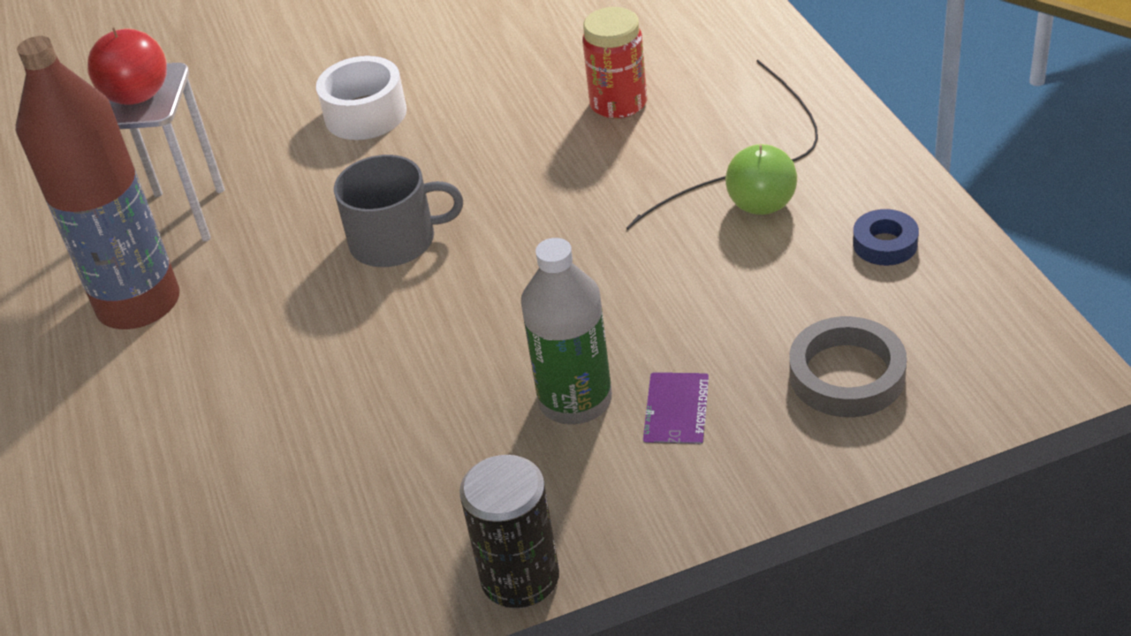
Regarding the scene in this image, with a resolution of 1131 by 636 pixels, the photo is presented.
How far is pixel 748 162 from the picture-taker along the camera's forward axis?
5.026 ft

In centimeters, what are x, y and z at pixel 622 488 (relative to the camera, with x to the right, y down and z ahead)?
(4.9, 14.8, 132.9)

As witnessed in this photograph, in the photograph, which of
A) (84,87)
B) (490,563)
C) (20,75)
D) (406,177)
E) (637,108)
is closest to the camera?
(490,563)

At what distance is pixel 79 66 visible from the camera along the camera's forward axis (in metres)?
1.907

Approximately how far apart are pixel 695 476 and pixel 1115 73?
201.1 cm

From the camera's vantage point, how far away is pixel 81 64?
1.911m

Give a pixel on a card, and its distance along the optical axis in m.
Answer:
[676, 408], 1.389 m

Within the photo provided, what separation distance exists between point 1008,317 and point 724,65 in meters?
0.500

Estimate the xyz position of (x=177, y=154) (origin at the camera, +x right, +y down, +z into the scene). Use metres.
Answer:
(-0.393, -0.166, 1.553)

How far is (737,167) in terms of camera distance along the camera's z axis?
153.8 cm

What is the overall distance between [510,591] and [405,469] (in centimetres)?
19.2

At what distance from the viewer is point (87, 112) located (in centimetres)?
139.1

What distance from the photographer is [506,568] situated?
1208mm

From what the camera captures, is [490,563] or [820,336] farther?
[820,336]

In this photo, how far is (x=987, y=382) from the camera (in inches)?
54.12

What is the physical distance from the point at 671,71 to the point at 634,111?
95 mm

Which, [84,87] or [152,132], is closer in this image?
[84,87]

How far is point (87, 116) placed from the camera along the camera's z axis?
1.392m
